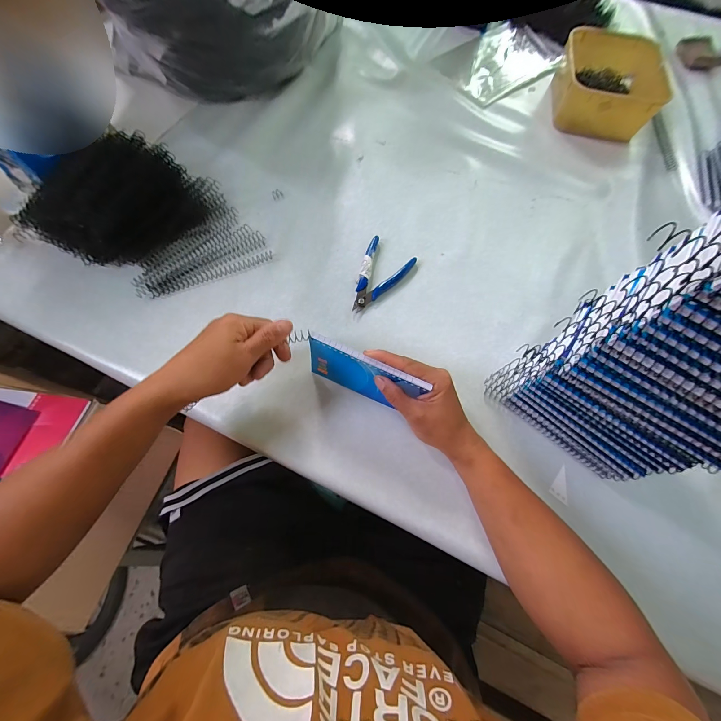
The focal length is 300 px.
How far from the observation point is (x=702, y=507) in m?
0.322

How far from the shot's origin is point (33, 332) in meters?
0.382

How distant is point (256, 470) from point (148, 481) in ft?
0.599

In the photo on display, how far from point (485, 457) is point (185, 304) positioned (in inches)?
15.74

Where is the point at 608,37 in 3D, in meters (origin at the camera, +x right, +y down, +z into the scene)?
(0.450, -0.585, 0.549)

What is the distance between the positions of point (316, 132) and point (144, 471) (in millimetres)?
630

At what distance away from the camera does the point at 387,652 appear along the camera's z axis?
0.794ft

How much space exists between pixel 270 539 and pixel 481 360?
0.365 meters

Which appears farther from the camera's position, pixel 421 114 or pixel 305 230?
pixel 421 114

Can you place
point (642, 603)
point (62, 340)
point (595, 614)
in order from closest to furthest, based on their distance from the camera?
point (595, 614) → point (642, 603) → point (62, 340)

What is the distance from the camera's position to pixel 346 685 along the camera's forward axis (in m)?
0.213

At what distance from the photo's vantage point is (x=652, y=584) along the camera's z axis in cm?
30.7

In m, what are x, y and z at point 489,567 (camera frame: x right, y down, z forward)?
(0.127, 0.204, 0.299)

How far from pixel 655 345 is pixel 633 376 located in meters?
0.035

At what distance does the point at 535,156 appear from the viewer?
0.525m

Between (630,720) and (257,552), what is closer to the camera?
(630,720)

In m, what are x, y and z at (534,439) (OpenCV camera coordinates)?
(0.198, 0.090, 0.345)

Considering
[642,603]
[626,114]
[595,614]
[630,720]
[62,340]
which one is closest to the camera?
[630,720]

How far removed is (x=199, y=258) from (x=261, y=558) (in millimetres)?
412

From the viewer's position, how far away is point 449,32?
673mm

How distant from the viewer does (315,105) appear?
0.548 metres

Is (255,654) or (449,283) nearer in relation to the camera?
(255,654)

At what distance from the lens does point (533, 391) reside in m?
0.311
